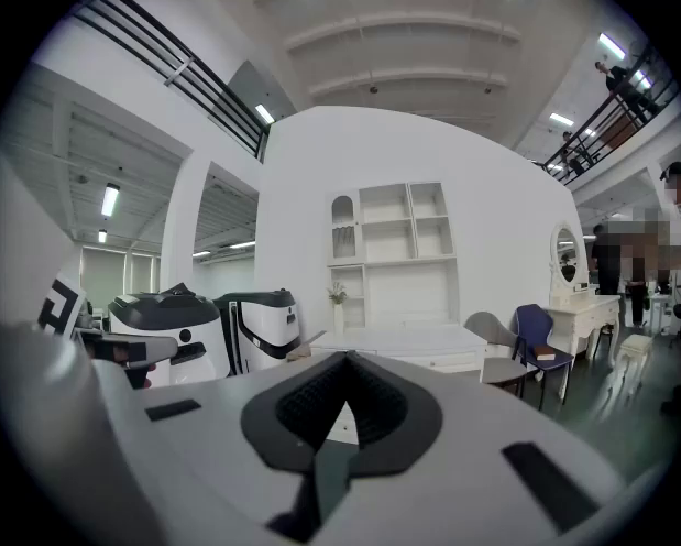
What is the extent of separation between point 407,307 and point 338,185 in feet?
4.53

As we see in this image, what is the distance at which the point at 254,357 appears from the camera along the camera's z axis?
40.90 inches

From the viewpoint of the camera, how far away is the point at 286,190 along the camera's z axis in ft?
5.98

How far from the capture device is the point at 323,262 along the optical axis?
5.248ft

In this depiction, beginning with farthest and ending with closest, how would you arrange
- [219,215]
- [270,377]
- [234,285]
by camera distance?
[234,285], [219,215], [270,377]

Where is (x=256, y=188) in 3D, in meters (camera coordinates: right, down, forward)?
(-1.103, -1.102, 1.935)

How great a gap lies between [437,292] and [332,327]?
92.8 cm

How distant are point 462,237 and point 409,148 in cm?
107.6

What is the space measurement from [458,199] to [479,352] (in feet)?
4.28

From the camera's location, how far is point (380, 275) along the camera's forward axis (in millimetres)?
1449

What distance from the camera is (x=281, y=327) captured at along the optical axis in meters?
1.18

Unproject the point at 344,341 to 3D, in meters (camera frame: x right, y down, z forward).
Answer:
(0.025, 0.416, 0.964)

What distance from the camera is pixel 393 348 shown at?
0.81 meters

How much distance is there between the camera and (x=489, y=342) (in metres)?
1.03

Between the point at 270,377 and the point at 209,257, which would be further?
the point at 209,257

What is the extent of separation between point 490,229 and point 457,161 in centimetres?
77.1

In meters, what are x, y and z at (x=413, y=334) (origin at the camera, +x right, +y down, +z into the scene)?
(0.477, 0.405, 1.008)

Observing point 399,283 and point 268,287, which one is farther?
point 268,287

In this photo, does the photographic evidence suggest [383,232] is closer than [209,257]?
Yes

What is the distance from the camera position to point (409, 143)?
1.43 metres

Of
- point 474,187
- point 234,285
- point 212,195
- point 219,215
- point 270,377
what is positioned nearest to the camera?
point 270,377

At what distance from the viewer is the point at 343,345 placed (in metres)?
0.91

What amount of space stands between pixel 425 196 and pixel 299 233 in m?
1.29
